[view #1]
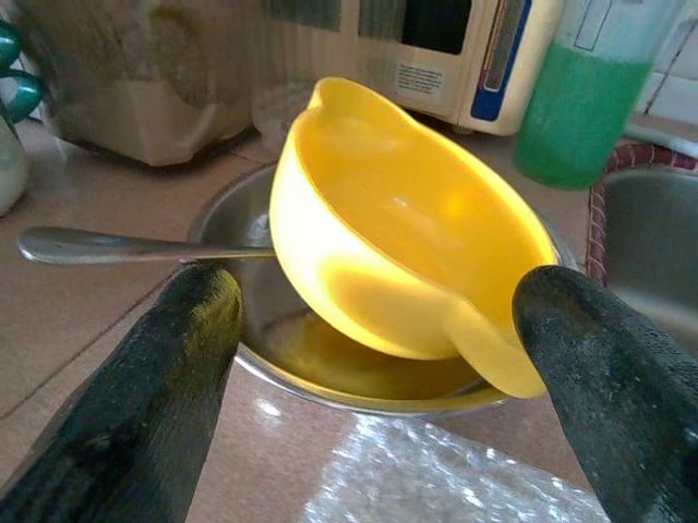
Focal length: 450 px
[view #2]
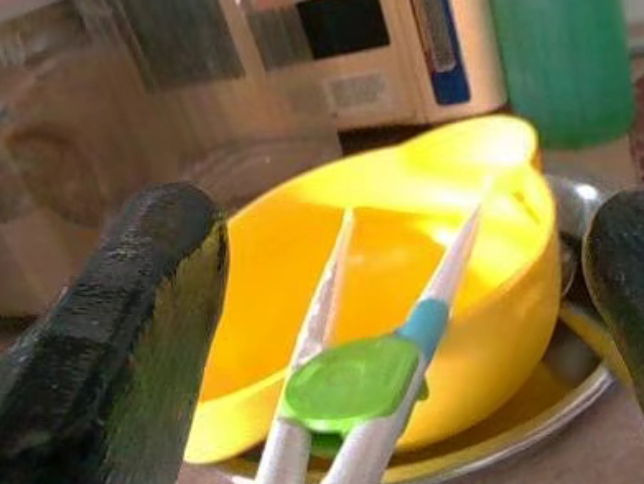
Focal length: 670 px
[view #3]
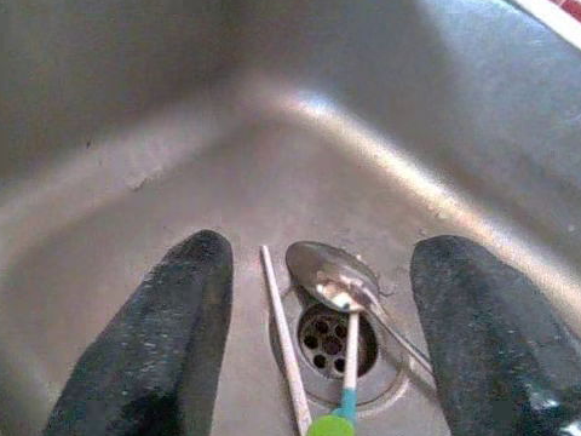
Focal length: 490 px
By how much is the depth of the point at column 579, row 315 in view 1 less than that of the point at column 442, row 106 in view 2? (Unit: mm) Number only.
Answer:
247
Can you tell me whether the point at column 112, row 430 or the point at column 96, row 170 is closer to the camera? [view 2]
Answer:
point at column 112, row 430
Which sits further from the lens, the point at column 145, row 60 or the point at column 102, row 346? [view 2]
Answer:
point at column 145, row 60
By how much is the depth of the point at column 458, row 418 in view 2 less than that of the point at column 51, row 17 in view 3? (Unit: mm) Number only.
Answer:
69
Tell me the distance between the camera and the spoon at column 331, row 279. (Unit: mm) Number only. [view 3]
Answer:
303
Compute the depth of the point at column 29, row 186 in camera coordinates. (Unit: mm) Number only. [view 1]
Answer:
249
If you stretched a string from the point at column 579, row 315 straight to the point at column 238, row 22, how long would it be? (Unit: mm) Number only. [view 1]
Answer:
231
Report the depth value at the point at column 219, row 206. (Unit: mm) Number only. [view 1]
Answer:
202
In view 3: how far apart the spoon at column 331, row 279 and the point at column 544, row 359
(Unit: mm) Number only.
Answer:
242
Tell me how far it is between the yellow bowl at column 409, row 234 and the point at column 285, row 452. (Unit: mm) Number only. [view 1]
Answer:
103
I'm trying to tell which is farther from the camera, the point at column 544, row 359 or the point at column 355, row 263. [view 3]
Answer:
point at column 355, row 263
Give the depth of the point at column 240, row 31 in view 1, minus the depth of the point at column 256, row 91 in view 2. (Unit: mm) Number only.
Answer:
-90
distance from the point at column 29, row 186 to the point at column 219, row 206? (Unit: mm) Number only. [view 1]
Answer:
134
